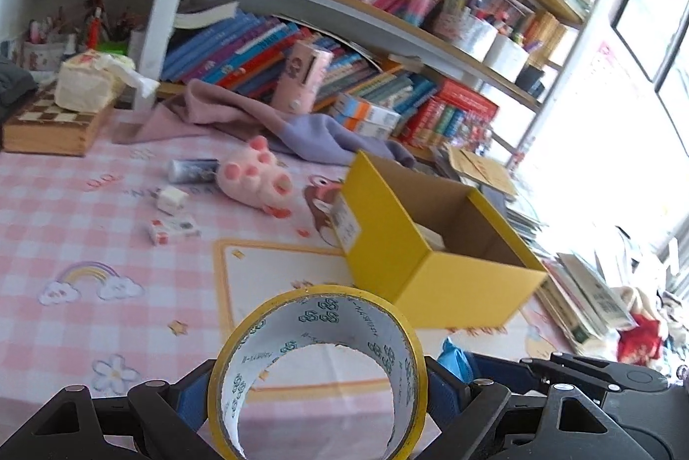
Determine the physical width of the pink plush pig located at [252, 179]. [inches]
approximately 2.9 inches
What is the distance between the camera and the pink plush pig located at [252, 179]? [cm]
approximately 45.6 centimetres
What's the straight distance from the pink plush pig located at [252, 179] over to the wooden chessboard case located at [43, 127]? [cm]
approximately 32.8 centimetres
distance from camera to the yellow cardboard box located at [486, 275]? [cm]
approximately 39.8 centimetres
